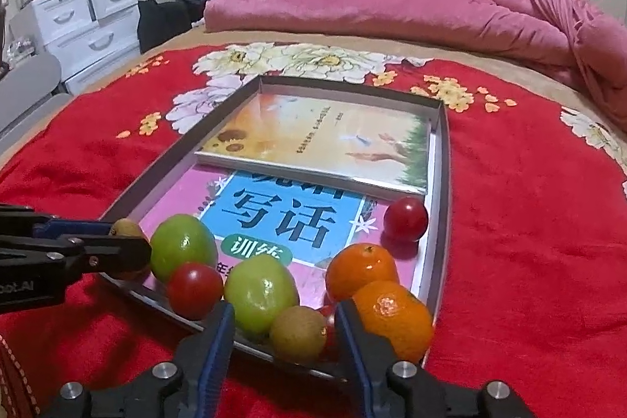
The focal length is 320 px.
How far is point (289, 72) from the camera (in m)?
0.42
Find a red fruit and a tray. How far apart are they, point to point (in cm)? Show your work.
Red fruit: at (196, 285), depth ≈ 15.1 cm
Tray: at (175, 170), depth ≈ 27.5 cm
Offset across the image ≈ 9.7 cm
Depth offset = 27.5 - 15.1 = 12.4 cm
Straight-line distance = √(offset across the image² + depth offset²) = √(9.7² + 12.4²) = 15.7 cm
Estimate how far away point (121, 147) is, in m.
0.32
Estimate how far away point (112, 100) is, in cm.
42.8
